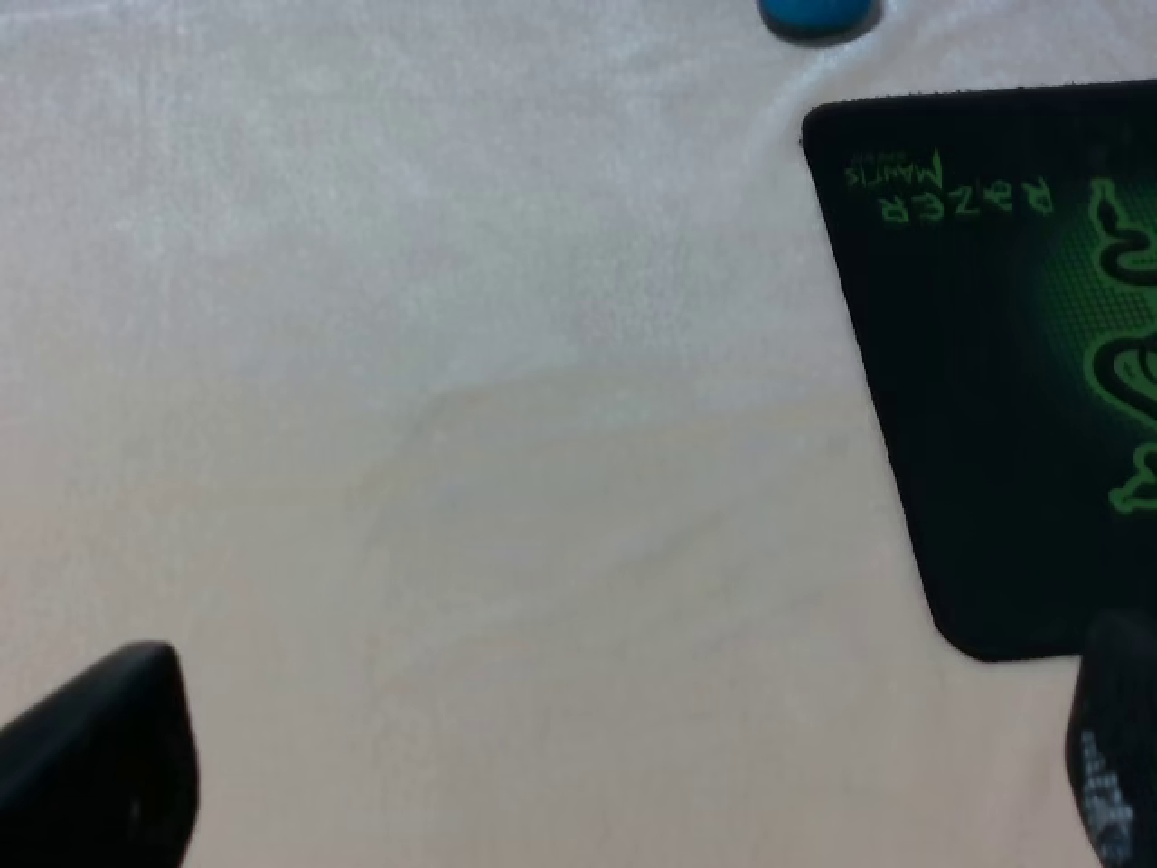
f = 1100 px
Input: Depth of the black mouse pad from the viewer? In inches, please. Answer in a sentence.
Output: The camera depth at the black mouse pad is 17.5in.
